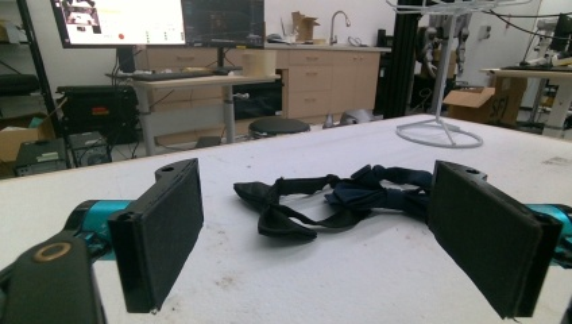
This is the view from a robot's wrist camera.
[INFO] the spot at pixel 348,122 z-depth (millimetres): 2550
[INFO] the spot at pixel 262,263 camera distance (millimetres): 201
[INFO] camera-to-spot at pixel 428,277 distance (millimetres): 189
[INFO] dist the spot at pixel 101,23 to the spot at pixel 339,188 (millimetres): 1583
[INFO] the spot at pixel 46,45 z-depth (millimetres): 2301
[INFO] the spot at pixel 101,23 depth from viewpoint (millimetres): 1367
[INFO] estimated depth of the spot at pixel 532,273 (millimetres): 63
